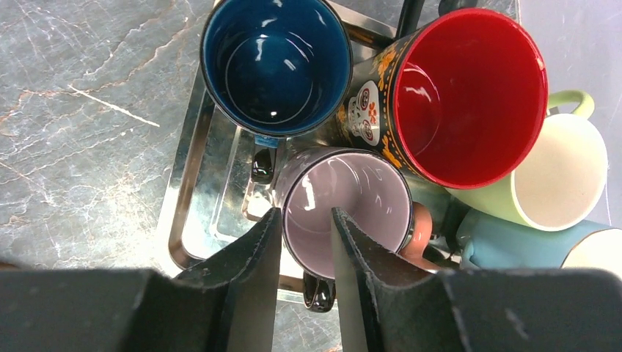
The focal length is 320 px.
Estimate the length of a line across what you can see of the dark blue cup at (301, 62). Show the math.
Physical size ≈ 8.6 cm
Endpoints: (218, 105), (348, 39)
Size in the image = sqrt((348 - 218)^2 + (105 - 39)^2) = 146 px
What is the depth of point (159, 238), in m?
0.261
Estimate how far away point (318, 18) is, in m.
0.193
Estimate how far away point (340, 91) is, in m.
0.194
